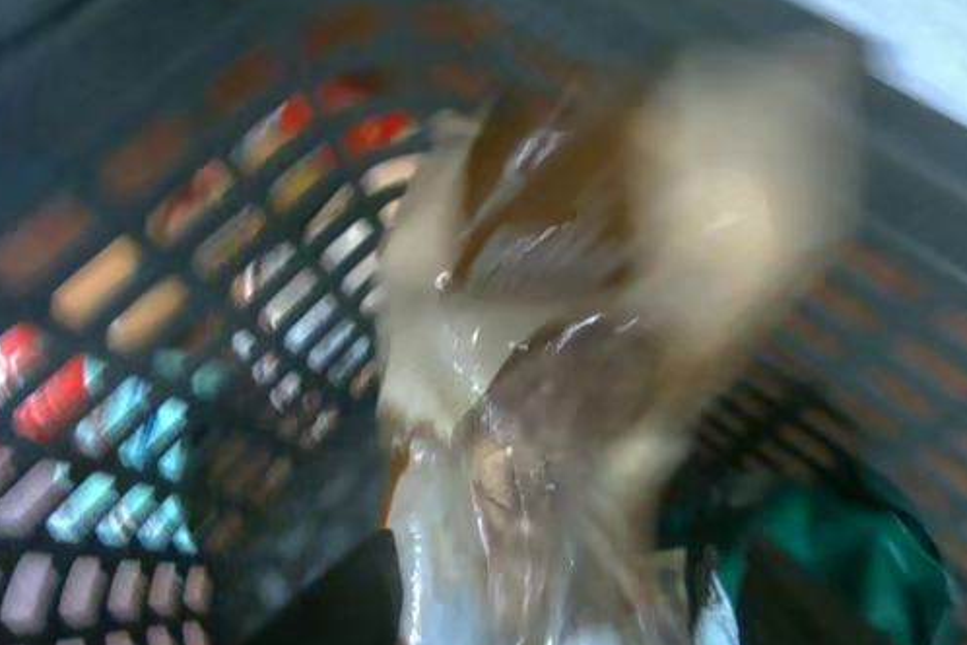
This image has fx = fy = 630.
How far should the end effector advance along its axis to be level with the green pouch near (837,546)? 8.1 centimeters.
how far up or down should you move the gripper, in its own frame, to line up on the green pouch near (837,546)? Down 7.3 centimeters.
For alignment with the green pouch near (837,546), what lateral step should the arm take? Right 8.4 centimeters.
